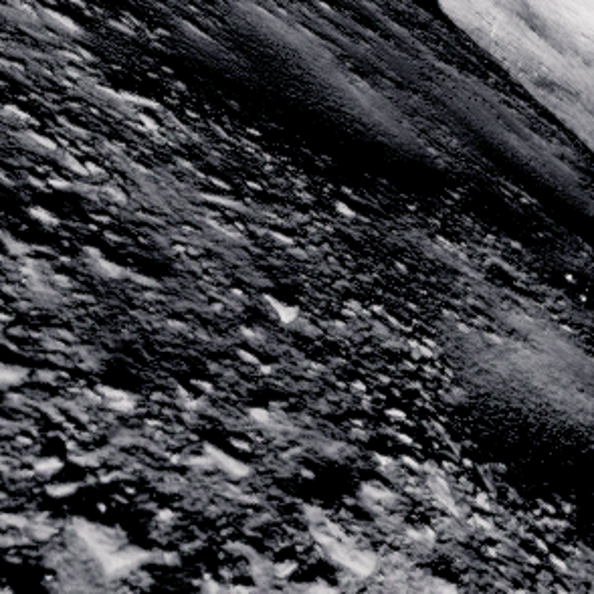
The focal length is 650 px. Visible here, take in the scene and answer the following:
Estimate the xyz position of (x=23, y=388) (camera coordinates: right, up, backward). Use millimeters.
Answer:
(-312, -108, -803)

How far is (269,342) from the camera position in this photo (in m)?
1.10

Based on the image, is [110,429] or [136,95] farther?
[136,95]

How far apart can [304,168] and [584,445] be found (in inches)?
38.0

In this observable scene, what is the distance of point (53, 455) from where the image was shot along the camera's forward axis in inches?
30.2

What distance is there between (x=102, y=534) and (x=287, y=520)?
24 centimetres

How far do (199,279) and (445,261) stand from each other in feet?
2.80

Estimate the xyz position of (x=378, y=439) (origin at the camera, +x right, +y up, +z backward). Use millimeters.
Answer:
(142, -240, -1077)

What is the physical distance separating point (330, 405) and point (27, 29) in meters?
0.97

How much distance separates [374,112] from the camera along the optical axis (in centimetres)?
230

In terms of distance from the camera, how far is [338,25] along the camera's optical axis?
9.62ft

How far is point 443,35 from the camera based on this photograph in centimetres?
459

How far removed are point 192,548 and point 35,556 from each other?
17 cm

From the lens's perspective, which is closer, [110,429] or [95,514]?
[95,514]

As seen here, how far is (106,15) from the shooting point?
5.33 ft

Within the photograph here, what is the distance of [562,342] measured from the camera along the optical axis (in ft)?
5.98

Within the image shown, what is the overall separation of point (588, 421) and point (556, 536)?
499mm

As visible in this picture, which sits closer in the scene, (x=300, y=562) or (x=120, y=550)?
(x=120, y=550)

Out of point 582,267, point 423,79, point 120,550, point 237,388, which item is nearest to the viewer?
point 120,550

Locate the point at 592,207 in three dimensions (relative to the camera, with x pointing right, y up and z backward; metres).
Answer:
(1.65, 0.50, -3.40)

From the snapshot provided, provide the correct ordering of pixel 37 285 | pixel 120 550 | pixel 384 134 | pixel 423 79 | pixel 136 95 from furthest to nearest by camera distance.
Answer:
1. pixel 423 79
2. pixel 384 134
3. pixel 136 95
4. pixel 37 285
5. pixel 120 550

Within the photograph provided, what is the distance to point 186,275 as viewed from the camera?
1.10 m

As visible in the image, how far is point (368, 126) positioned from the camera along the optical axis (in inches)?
84.7
